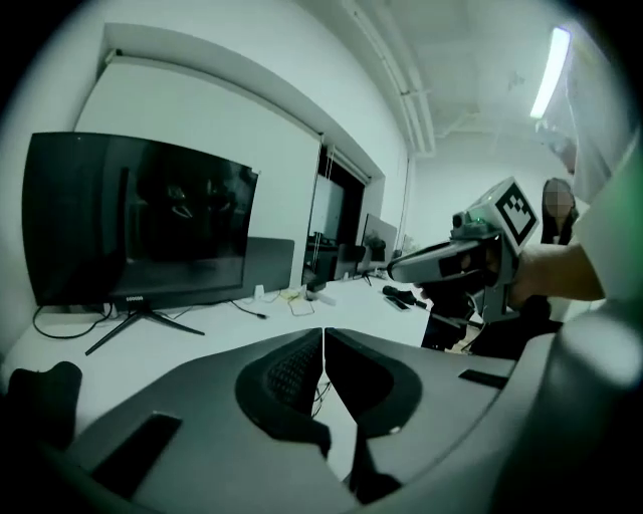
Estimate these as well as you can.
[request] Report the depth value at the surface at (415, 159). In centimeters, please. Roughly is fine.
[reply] Somewhere near 241 cm.
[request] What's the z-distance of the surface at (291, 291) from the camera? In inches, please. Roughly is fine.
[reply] Looks like 29 in.
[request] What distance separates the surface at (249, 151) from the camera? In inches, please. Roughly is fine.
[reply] Roughly 25 in.
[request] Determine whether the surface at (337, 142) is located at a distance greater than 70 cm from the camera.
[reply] yes
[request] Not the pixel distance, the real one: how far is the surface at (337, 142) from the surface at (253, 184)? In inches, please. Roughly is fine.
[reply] Straight line: 39 in.
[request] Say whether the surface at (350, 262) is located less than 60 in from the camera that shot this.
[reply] yes
